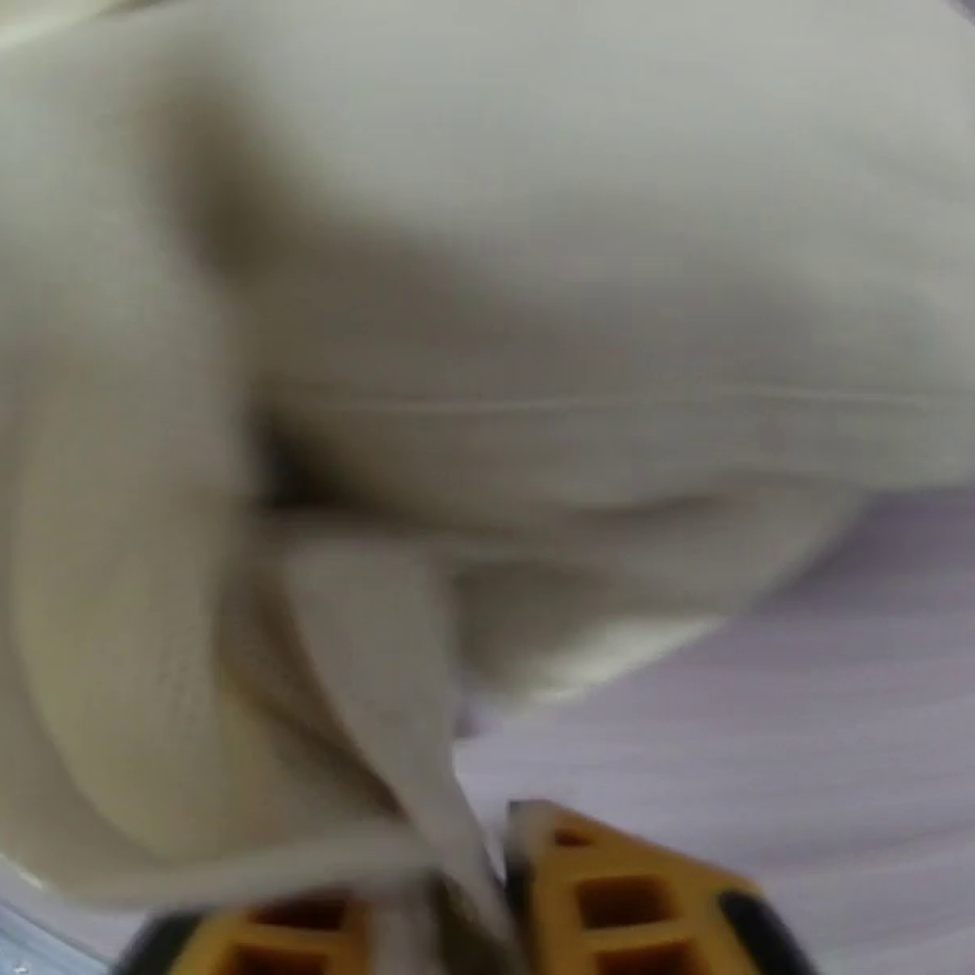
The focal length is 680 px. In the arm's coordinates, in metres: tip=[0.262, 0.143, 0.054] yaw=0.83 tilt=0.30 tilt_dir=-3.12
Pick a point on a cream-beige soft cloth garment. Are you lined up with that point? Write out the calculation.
Cream-beige soft cloth garment: at (590, 299)
Where the gripper would land: (532, 693)
Offset right in the image ~ 0.009 m
Offset up in the image ~ 0.073 m
Image right, in the arm's axes = (cos(yaw), sin(yaw)) = (cos(0.83), sin(0.83)) = (0.675, 0.738)
Image up, in the arm's axes = (-sin(yaw), cos(yaw)) = (-0.738, 0.675)
Move = offset right * image right + offset up * image up = 0.009 * (0.675, 0.738) + 0.073 * (-0.738, 0.675) = (-0.048, 0.056) m
Target = tip + move = (0.262, 0.143) + (-0.048, 0.056) = (0.214, 0.199) m
Length of the move = sqrt((-0.048)**2 + 0.056**2) = 0.074 m
Lined up (within 0.02 m)? 0.074 >= 0.02, so no
